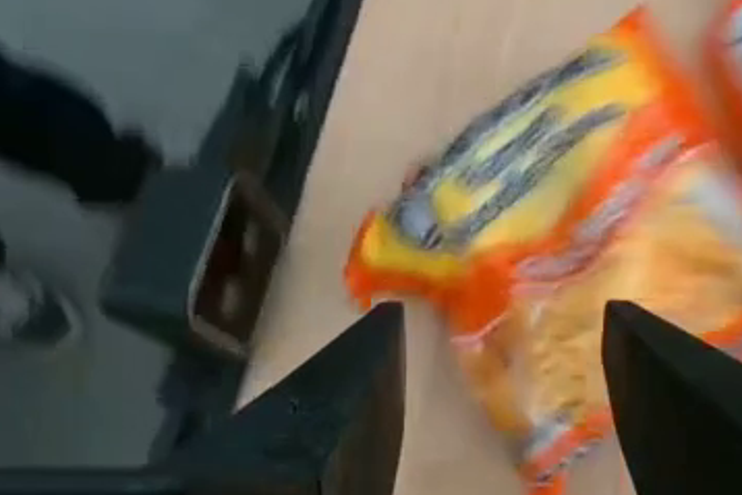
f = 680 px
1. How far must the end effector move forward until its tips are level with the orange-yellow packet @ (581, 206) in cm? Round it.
9 centimetres
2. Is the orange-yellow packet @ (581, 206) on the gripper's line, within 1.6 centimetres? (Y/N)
N
